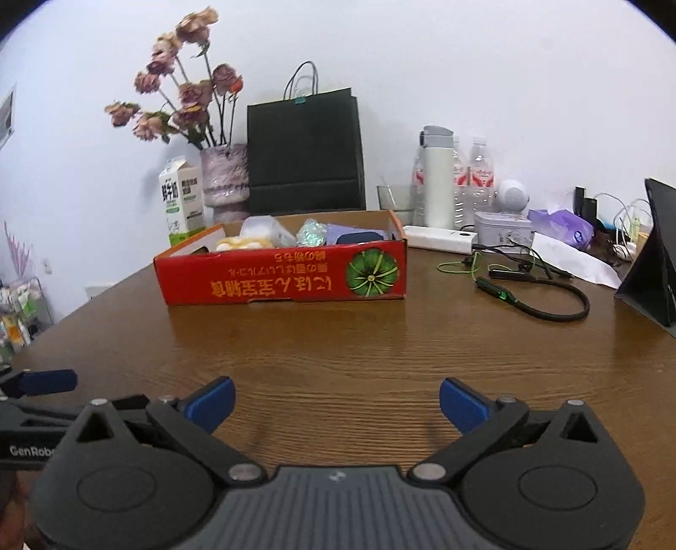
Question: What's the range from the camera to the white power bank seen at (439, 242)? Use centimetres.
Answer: About 52.6cm from the camera.

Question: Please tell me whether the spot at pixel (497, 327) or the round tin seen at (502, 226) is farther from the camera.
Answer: It's the round tin seen at (502, 226).

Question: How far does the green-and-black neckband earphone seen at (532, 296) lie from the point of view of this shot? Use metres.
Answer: About 0.350m from the camera.

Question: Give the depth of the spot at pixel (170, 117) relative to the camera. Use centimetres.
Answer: Approximately 61.1cm.

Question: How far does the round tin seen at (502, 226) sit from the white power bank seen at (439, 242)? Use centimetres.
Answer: Around 12.5cm.

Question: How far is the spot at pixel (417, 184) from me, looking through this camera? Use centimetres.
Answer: It's 64.8cm away.

